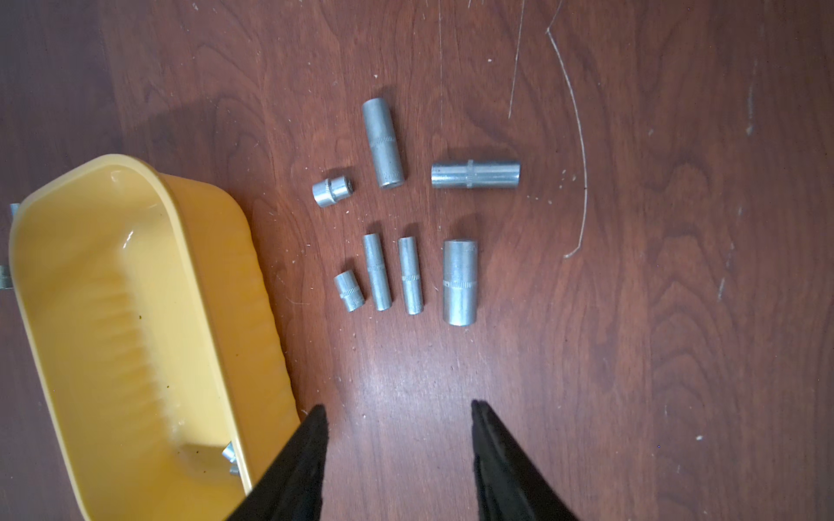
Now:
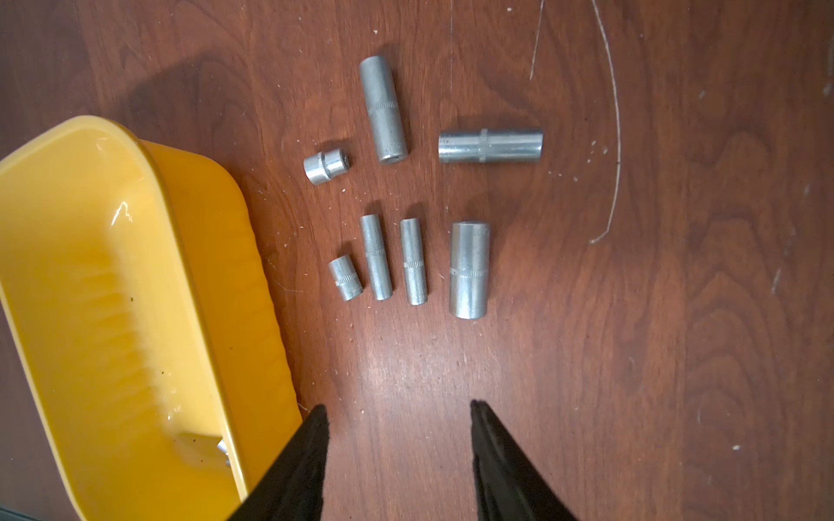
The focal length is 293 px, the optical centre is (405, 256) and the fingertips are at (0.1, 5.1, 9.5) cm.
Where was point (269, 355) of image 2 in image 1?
[271, 363]
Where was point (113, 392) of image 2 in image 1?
[121, 405]
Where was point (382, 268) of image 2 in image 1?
[383, 281]
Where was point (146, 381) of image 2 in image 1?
[152, 395]
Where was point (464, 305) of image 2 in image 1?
[456, 313]
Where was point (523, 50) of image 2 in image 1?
[502, 93]
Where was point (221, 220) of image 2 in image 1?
[228, 241]
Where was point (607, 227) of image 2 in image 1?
[578, 243]
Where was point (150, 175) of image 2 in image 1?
[168, 203]
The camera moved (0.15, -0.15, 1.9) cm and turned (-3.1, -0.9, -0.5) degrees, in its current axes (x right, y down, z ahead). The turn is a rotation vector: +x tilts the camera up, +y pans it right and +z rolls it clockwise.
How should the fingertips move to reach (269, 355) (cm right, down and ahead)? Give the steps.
Match in image 1: (271, 363)
Lens distortion: small
With the camera's turn undone = (271, 363) rotated by (3.1, 0.9, 0.5) degrees = (278, 344)
Parallax in y = 344 - 355 = -11 px
Pixels from centre = 344 - 256 = 88 px
Depth = (focal length × move down - pixels from centre × move ahead) / parallax = (293 × (-0.15) - 88 × 1.9) / (-11) = (-43.95 - 167.2) / (-11) = -211.15 / (-11) = 19.2 cm
Right of the camera ≈ -8.9 cm
Down from the camera ≈ 6.1 cm
From the fingertips = (right, down, depth) - fingertips = (-8.9, 6.1, 19.2) - (0.1, 5.1, 9.5) = (-9.0, 1.0, 9.7) cm
Between the fingers? no
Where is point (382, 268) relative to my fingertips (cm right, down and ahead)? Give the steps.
Match in image 1: (383, 281)
Lens distortion: small
With the camera's turn undone = (383, 281) rotated by (3.1, 0.9, 0.5) degrees = (388, 265)
Parallax in x = 388 - 382 = 6 px, too small to triangulate
Depth ≈ 16.9 cm
Right of the camera = (x - centre x) × depth / focal length = (382 - 405) × 16.9 / 293 = -1.3 cm
Down from the camera = (y - centre y) × depth / focal length = (268 - 256) × 16.9 / 293 = 0.7 cm
From the fingertips = (right, down, depth) - fingertips = (-1.3, 0.7, 16.9) - (0.1, 5.1, 9.5) = (-1.4, -4.4, 7.4) cm
Between the fingers? no
